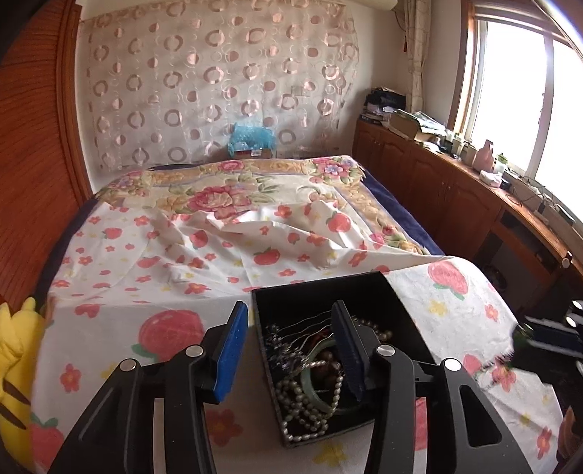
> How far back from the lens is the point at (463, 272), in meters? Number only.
0.310
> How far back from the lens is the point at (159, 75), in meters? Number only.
1.229
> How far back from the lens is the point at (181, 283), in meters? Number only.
0.460
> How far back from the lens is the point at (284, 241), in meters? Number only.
0.693
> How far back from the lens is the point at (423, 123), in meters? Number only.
1.297
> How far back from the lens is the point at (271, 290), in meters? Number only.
0.189
